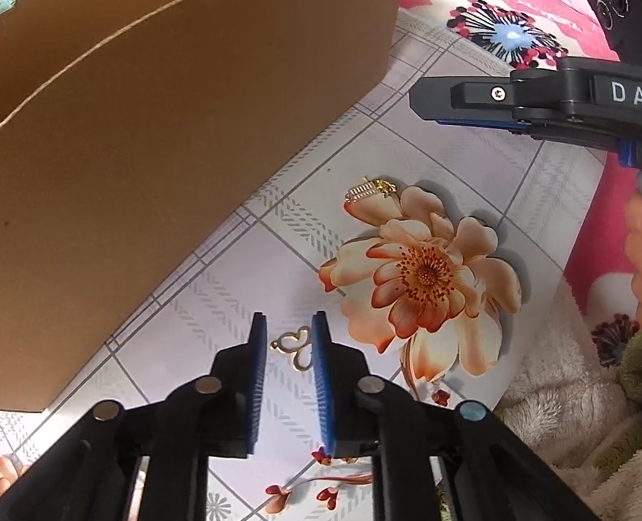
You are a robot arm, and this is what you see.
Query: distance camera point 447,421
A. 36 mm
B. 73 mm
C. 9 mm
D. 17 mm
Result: B
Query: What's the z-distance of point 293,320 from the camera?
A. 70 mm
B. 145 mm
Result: B
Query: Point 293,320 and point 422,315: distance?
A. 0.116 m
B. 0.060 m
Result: B
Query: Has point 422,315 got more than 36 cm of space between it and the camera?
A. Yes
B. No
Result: B
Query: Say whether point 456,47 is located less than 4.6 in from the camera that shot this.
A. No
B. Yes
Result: A
